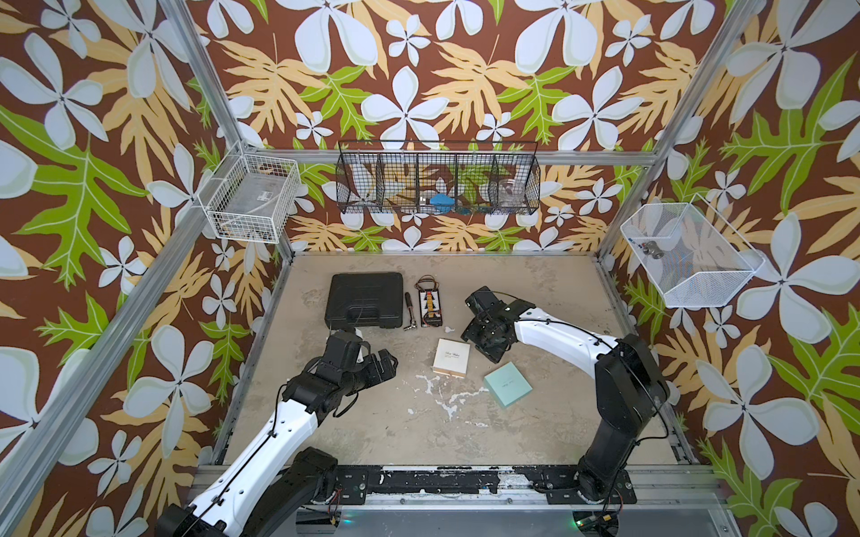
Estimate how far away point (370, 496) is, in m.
0.747
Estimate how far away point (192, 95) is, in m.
0.773
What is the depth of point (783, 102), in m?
0.627
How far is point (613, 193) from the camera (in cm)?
107.4
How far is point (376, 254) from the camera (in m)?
1.273
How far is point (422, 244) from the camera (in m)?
1.251
